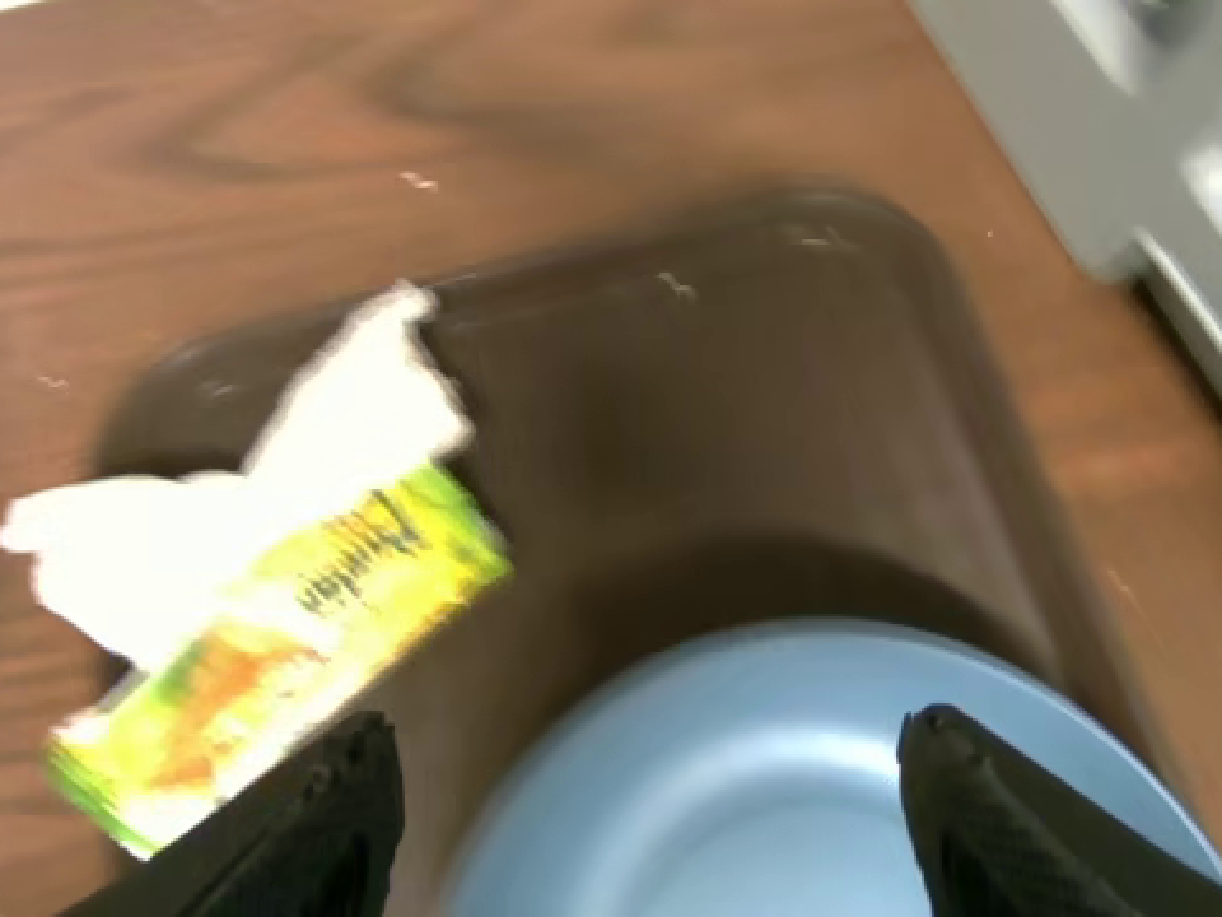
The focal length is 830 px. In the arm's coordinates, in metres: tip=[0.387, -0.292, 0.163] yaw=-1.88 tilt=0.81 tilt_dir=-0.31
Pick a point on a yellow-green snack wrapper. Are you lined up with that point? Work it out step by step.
Yellow-green snack wrapper: at (370, 574)
Spot straight below the gripper: (638, 762)
Gap right in the picture ≈ -0.083 m
Gap up in the picture ≈ 0.053 m
Picture right, in the arm's axes = (cos(yaw), sin(yaw)) = (cos(-1.88), sin(-1.88)) = (-0.304, -0.953)
Picture up, in the arm's axes = (-sin(yaw), cos(yaw)) = (0.953, -0.304)
Move = gap right * picture right + gap up * picture up = -0.083 * (-0.304, -0.953) + 0.053 * (0.953, -0.304) = (0.076, 0.063) m
Goal = tip + move = (0.387, -0.292) + (0.076, 0.063) = (0.463, -0.229) m
Distance to move = sqrt(0.076^2 + 0.063^2) = 0.099 m
Lined up (within 0.02 m)? 0.099 >= 0.02, so no
